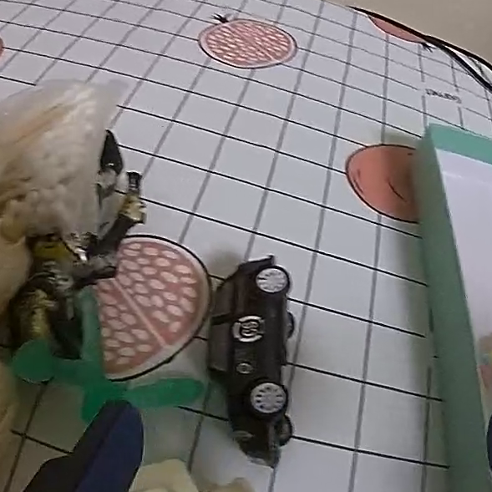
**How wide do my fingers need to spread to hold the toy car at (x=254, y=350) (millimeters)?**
27

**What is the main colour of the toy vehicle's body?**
The body of the toy vehicle is black.

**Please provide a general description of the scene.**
A toy vehicle lies on its side on a surface with a printed covering. To its left are a translucent green object, a dark figure-like item with gold-toned parts and some pale, bunched material. Part of an open box with a green edge is visible on the right.

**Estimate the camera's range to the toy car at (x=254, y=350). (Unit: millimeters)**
163

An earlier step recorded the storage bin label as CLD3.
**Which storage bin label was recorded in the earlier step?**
The label was CLD3.

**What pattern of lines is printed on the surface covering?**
The surface covering is printed with a grid of dark lines.

